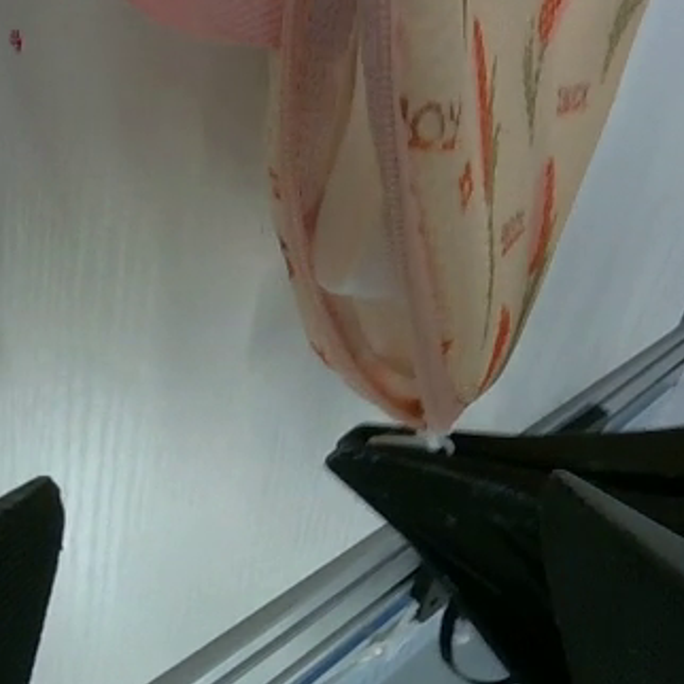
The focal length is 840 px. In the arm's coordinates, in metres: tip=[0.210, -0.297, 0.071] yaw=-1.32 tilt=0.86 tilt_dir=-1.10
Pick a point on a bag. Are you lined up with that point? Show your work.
Bag: at (389, 107)
Spot straight below the gripper: (83, 347)
Gap right in the image ≈ 0.029 m
Gap up in the image ≈ 0.059 m
Image right, in the arm's axes = (cos(yaw), sin(yaw)) = (cos(-1.32), sin(-1.32)) = (0.248, -0.969)
Image up, in the arm's axes = (-sin(yaw), cos(yaw)) = (0.969, 0.248)
Move = gap right × image right + gap up × image up = 0.029 × (0.248, -0.969) + 0.059 × (0.969, 0.248) = (0.064, -0.013) m
Target = tip + move = (0.210, -0.297) + (0.064, -0.013) = (0.274, -0.310) m
Length of the move = √(0.064² + (-0.013)²) = 0.065 m
Lined up (within 0.02 m)? 0.065 ≥ 0.02, so no
